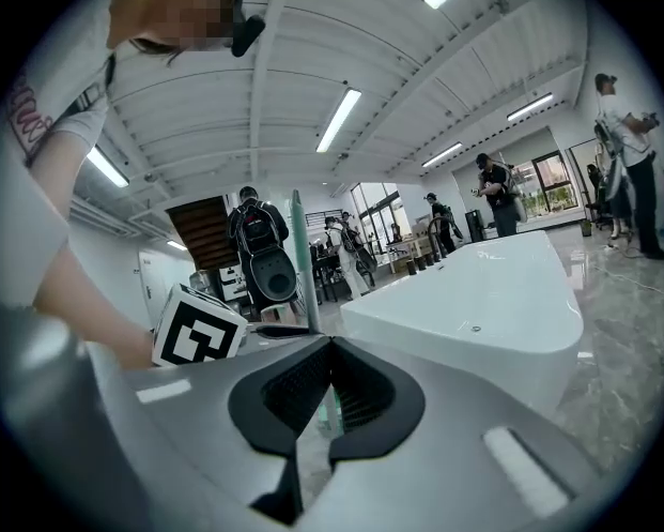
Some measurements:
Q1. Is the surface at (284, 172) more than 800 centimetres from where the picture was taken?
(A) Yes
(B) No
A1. B

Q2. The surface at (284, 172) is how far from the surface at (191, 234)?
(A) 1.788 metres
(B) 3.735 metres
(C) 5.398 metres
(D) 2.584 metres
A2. D

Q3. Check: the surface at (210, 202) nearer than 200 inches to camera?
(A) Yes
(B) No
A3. A

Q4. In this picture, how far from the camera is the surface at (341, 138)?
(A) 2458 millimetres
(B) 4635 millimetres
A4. A

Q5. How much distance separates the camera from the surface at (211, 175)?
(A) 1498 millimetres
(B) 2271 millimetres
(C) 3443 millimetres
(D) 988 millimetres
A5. B

